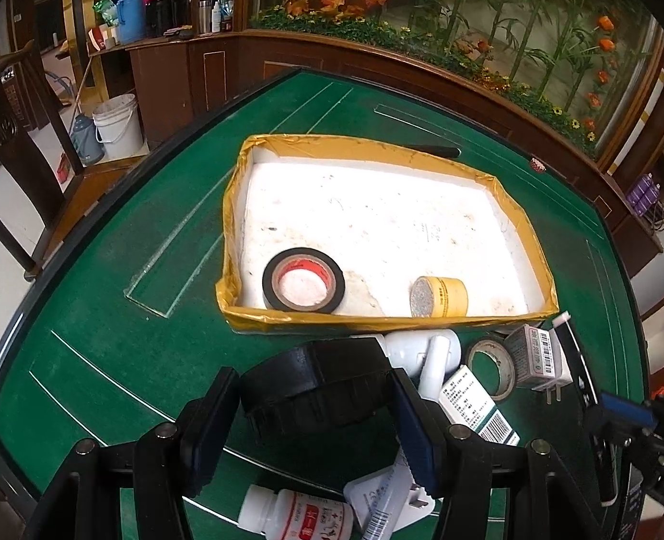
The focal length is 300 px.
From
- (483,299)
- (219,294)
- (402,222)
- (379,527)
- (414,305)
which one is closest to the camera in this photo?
(379,527)

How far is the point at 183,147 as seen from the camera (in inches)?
12.45

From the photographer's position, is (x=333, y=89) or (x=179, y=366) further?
(x=333, y=89)

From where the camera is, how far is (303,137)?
0.862 ft

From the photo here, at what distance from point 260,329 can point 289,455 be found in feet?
0.279

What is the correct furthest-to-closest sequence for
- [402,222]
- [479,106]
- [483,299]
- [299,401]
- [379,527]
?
[479,106] > [402,222] > [483,299] > [379,527] > [299,401]

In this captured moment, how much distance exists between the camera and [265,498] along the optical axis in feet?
0.381

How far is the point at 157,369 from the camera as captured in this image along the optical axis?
17.1cm

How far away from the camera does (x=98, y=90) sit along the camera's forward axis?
3.964 feet

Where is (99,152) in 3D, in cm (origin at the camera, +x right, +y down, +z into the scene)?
(-146.5, -80.6, 134.4)

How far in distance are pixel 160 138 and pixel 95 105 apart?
2.286ft

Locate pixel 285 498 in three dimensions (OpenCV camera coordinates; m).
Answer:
(-0.023, 0.120, 0.119)

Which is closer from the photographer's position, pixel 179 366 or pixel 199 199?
pixel 179 366

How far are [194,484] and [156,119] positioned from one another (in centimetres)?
180.0

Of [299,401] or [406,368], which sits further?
[406,368]

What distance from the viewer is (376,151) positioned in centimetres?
28.3

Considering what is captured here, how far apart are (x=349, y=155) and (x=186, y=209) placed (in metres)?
0.171

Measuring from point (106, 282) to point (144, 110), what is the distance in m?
1.643

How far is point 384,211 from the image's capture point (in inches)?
11.13

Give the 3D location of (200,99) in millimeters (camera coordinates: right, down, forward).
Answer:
(-634, -869, 1183)

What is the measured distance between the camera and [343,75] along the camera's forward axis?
552 millimetres

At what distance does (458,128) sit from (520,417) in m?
0.523

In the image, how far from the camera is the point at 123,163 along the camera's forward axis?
2.188 feet
